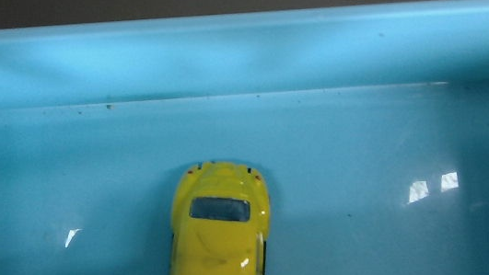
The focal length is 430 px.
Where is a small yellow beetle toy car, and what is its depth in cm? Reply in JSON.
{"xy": [220, 204], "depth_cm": 19.4}
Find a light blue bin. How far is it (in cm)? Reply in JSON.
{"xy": [369, 111], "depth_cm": 22.9}
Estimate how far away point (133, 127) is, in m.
0.231
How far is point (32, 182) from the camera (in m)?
0.226
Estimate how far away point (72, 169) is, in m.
0.227
